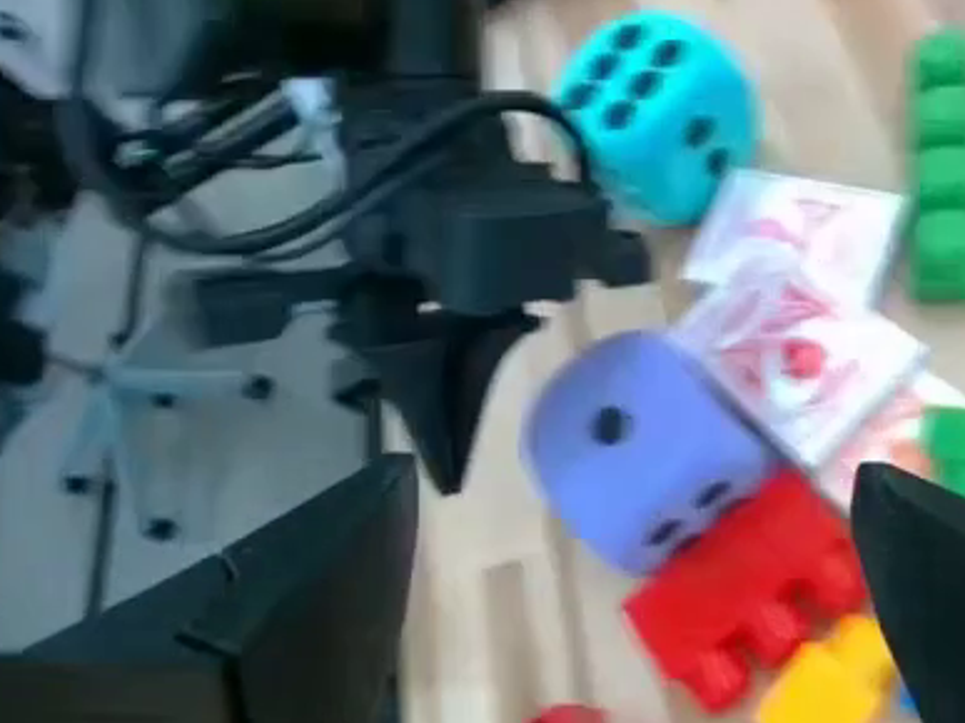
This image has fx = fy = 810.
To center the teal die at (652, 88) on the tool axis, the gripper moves 32 millimetres right and 38 millimetres up.
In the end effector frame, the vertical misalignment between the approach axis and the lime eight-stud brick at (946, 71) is 47 millimetres up.
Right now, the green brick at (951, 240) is 282 millimetres from the gripper tips.
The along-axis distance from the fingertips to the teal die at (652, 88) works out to 321 millimetres.
